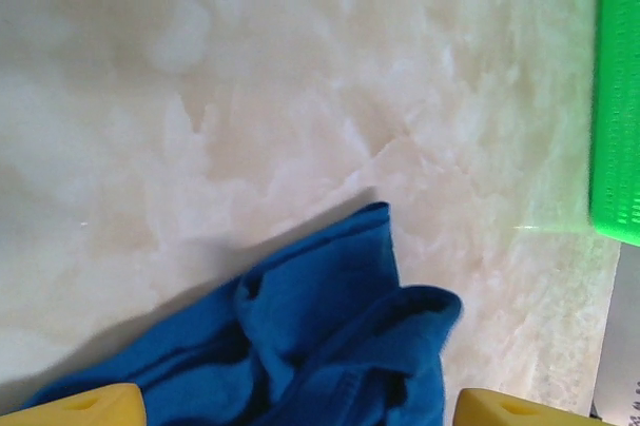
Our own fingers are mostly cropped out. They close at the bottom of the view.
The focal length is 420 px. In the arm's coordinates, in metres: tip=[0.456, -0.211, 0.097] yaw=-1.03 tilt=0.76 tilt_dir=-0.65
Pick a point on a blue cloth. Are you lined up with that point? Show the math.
Blue cloth: pixel (292, 387)
Going straight down, the gripper lands at: (166, 324)
Gap right in the picture ≈ 0.048 m
Gap up in the picture ≈ -0.036 m
Picture right, in the arm's axes = (cos(yaw), sin(yaw)) = (cos(-1.03), sin(-1.03)) = (0.515, -0.857)
Picture up, in the arm's axes = (-sin(yaw), cos(yaw)) = (0.857, 0.515)
Move = gap right × picture right + gap up × picture up = 0.048 × (0.515, -0.857) + (-0.036) × (0.857, 0.515) = (-0.006, -0.060) m
Goal = tip + move = (0.456, -0.211) + (-0.006, -0.060) = (0.450, -0.271) m
Distance to move = √((-0.006)² + (-0.060)²) = 0.060 m
Lined up (within 0.02 m)? 0.060 ≥ 0.02, so no
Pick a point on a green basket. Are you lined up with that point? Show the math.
Green basket: pixel (615, 141)
Going straight down, the gripper lands at: (166, 324)
Gap right in the picture ≈ 0.416 m
Gap up in the picture ≈ 0.084 m
Picture right, in the arm's axes = (cos(yaw), sin(yaw)) = (cos(-1.03), sin(-1.03)) = (0.515, -0.857)
Picture up, in the arm's axes = (-sin(yaw), cos(yaw)) = (0.857, 0.515)
Move = gap right × picture right + gap up × picture up = 0.416 × (0.515, -0.857) + 0.084 × (0.857, 0.515) = (0.286, -0.313) m
Goal = tip + move = (0.456, -0.211) + (0.286, -0.313) = (0.742, -0.524) m
Distance to move = √(0.286² + (-0.313)²) = 0.424 m
Lined up (within 0.02 m)? 0.424 ≥ 0.02, so no
